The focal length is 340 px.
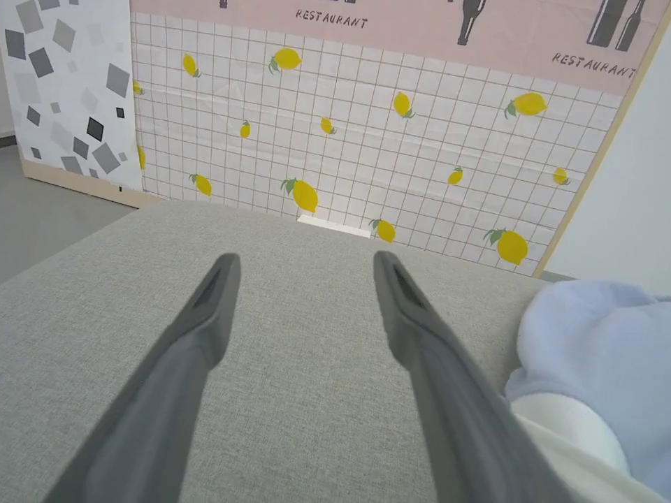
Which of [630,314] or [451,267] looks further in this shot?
[451,267]

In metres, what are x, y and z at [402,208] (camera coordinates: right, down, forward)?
(0.188, -0.124, 0.993)

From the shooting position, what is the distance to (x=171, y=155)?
103.4 cm

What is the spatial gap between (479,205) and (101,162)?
1222 millimetres

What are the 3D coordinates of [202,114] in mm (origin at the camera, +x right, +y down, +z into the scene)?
(-394, -407, 956)

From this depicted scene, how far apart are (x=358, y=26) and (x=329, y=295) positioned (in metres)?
0.738

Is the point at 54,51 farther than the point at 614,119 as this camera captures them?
Yes

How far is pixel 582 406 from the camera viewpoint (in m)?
0.256

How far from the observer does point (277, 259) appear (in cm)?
39.5

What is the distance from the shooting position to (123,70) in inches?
36.30

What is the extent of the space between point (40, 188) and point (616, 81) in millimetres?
1794

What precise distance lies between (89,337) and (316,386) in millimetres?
186

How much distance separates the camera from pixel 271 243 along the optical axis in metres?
0.429

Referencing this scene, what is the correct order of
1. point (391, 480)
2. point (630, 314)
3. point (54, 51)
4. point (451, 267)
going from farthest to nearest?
1. point (54, 51)
2. point (451, 267)
3. point (630, 314)
4. point (391, 480)

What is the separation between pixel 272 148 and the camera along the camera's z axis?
973 mm

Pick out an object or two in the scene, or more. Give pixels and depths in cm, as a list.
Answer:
- lemon-patterned grid panel (379, 133): 90.8 cm
- garment (625, 348): 31.6 cm

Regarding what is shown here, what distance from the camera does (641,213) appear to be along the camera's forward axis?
3.459 ft

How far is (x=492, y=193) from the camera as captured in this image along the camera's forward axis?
0.933 metres
